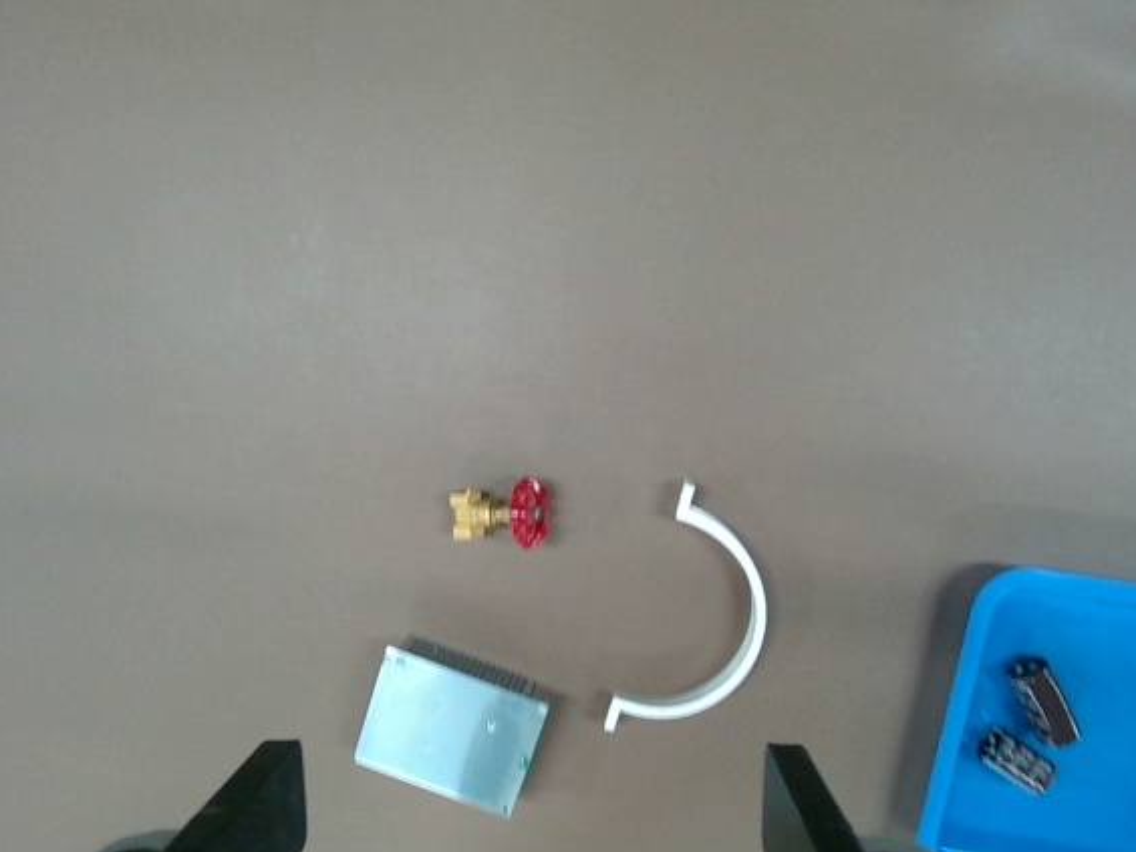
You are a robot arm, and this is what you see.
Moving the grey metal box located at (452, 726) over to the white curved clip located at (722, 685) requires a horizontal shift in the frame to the right.
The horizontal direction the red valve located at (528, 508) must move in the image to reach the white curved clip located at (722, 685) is right.
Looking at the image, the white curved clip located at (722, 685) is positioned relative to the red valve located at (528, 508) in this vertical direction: down.
